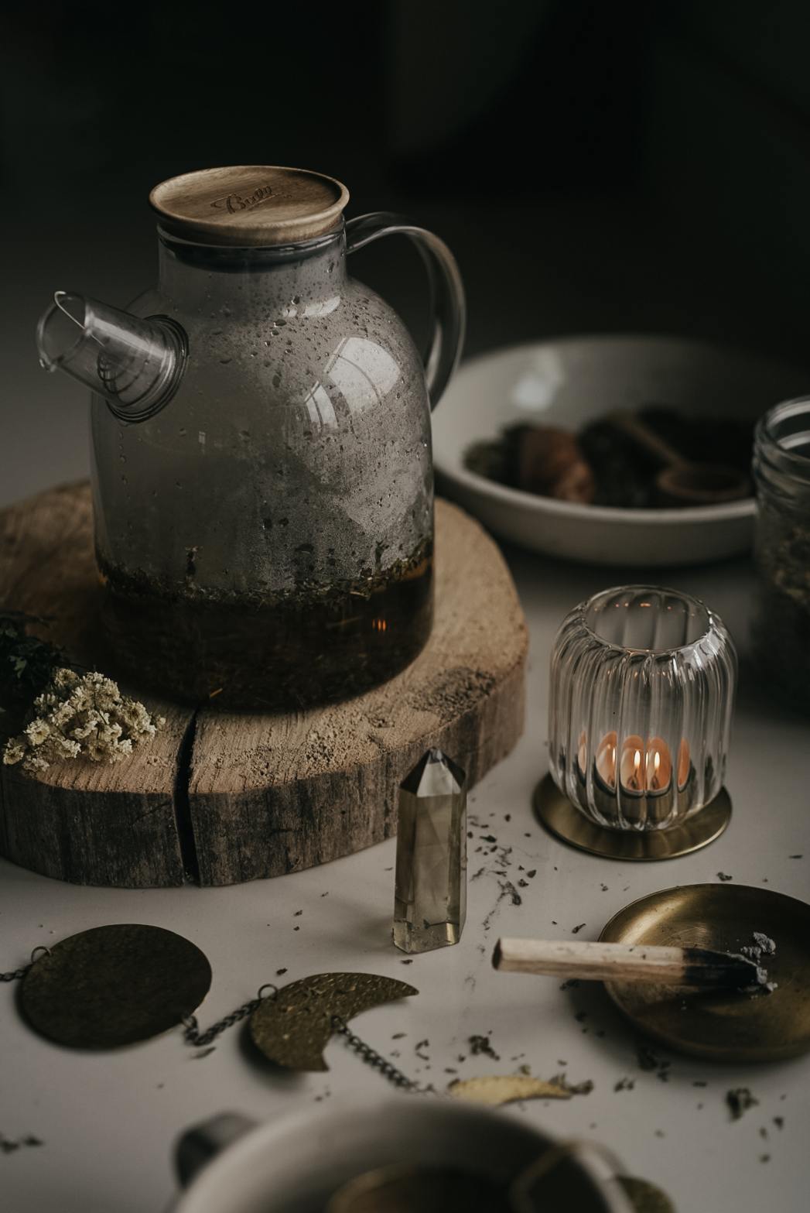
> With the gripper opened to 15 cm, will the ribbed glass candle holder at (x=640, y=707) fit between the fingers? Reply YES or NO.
YES
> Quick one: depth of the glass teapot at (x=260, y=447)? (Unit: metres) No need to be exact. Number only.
0.65
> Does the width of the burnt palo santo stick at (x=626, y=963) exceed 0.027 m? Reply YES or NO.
NO
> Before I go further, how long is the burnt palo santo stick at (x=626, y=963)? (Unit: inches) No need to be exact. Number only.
4
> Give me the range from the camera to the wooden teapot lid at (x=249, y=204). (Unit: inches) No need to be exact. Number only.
26
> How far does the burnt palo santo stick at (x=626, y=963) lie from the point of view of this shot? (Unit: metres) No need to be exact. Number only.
0.61
